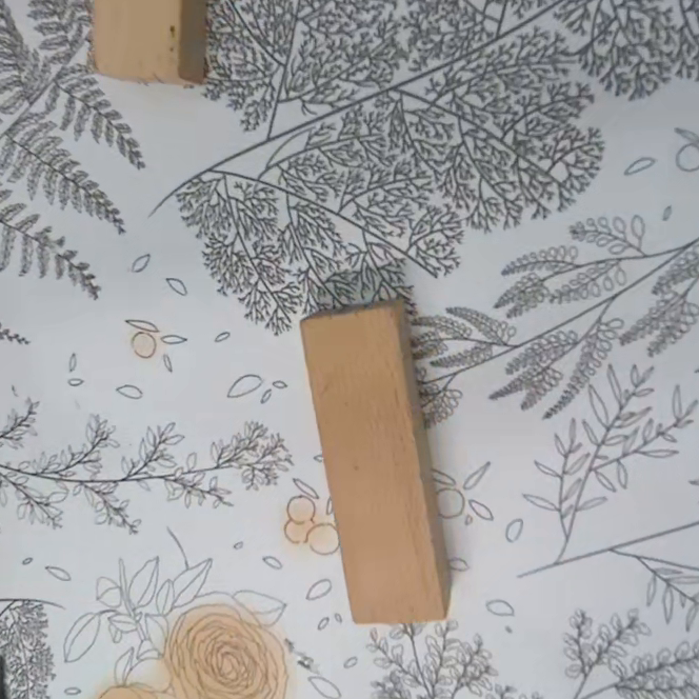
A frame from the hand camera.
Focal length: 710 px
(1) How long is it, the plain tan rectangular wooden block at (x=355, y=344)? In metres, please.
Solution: 0.076
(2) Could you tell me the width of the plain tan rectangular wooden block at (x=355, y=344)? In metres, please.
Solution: 0.027
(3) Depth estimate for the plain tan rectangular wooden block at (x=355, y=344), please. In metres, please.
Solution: 0.176
